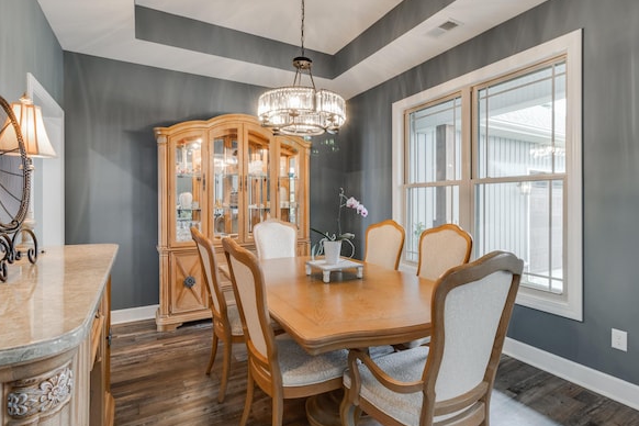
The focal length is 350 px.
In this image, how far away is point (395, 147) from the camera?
399cm

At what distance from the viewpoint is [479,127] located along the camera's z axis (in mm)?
3161

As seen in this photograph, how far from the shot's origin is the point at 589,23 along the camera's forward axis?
7.46 feet

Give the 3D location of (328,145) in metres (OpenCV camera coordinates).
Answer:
(0.13, -0.92, 4.76)

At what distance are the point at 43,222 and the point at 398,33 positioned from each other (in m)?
3.54

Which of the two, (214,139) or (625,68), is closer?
(625,68)

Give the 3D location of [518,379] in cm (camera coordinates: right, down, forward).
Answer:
(137, 114, 241)

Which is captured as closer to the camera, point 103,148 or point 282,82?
point 103,148

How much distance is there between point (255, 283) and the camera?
1.45m

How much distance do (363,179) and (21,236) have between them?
11.5ft

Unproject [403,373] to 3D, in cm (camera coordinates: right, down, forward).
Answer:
(36, 69, 150)

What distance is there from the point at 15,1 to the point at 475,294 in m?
2.94

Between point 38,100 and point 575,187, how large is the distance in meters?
3.97

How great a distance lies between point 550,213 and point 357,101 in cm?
278

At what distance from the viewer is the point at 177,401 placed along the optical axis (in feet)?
7.12

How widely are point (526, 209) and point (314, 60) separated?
2.70 m

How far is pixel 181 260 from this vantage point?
351cm

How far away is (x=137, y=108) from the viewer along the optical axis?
3.69 m

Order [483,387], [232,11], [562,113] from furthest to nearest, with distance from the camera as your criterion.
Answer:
1. [232,11]
2. [562,113]
3. [483,387]

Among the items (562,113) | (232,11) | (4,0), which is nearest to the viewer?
(4,0)

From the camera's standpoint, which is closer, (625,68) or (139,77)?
(625,68)

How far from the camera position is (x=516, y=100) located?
2874 mm

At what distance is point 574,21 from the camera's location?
2351mm
